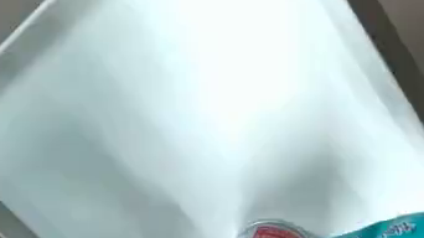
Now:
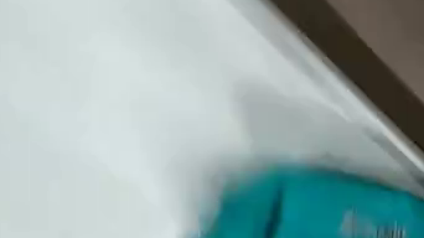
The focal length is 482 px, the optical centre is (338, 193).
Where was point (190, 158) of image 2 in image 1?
[270, 139]
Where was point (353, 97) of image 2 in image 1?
[405, 115]
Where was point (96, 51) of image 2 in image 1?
[230, 46]
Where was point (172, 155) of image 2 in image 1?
[258, 134]
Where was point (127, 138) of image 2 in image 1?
[228, 114]
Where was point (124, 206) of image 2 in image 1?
[204, 169]
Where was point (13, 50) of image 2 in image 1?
[169, 33]
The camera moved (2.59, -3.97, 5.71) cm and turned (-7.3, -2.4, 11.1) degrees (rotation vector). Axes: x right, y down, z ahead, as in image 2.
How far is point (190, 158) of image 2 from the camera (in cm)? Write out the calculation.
Same point in image 1: (270, 139)
Lens distortion: small
Without the rotation = (270, 139) rotated by (7.3, 2.4, -11.1) degrees = (274, 89)
Shift in x = 274 − 190 = 84 px
Pixels from centre = 274 − 338 = -64 px
Depth = (focal length × move right − pixels from centre × move ahead) ÷ shift = (482 × 2.59 − (-64) × 5.71) ÷ 84 = (1248.38 − (-365.44)) ÷ 84 = 1613.82 ÷ 84 = 19.2 cm
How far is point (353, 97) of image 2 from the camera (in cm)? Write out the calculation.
Same point in image 1: (405, 115)
Lens distortion: small
Without the rotation = (405, 115) rotated by (7.3, 2.4, -11.1) degrees = (405, 36)
Shift in y = 36 − 97 = -61 px
Pixels from centre = 36 − 193 = -157 px
Depth = (focal length × move down − pixels from centre × move ahead) ÷ shift = (482 × (-3.97) − (-157) × 5.71) ÷ (-61) = (-1913.54 − (-896.47)) ÷ (-61) = -1017.07 ÷ (-61) = 16.7 cm
